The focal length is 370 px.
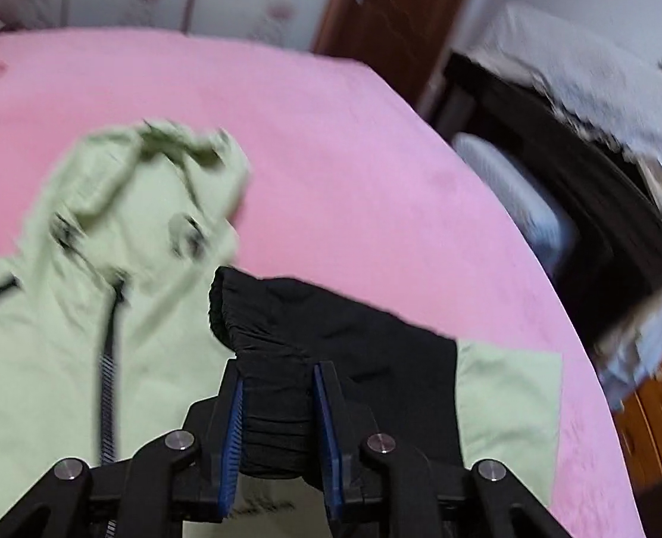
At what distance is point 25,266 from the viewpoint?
230mm

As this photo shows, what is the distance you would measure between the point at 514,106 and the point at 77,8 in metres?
2.140

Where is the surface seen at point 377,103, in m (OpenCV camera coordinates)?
(0.136, -0.441, 0.914)

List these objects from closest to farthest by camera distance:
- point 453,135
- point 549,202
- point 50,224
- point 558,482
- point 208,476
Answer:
point 208,476 → point 50,224 → point 558,482 → point 549,202 → point 453,135

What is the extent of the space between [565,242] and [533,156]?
1.474ft

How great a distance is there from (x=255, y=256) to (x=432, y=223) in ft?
0.958

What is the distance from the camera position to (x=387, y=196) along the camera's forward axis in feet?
1.791

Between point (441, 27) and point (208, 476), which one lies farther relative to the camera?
point (441, 27)

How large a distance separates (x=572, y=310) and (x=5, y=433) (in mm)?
1619

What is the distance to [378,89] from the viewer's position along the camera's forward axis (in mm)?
1061

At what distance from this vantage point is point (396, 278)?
41.6 cm

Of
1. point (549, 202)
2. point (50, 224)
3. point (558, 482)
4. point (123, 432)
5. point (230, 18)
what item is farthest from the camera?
point (230, 18)

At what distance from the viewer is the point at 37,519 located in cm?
3.9

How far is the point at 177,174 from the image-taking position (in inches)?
15.30

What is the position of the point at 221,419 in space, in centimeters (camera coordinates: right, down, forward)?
(-2.6, 3.7, 8.2)

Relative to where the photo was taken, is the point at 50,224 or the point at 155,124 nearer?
the point at 50,224

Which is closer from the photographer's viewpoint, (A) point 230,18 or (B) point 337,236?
(B) point 337,236

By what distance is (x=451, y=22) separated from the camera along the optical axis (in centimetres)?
226.4

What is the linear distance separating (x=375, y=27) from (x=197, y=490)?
283.8 cm

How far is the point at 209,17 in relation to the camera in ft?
4.897

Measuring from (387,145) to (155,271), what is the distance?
1.828ft

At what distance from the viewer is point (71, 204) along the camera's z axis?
0.922ft

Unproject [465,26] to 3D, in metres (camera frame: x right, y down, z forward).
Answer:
(1.097, -1.815, 2.206)
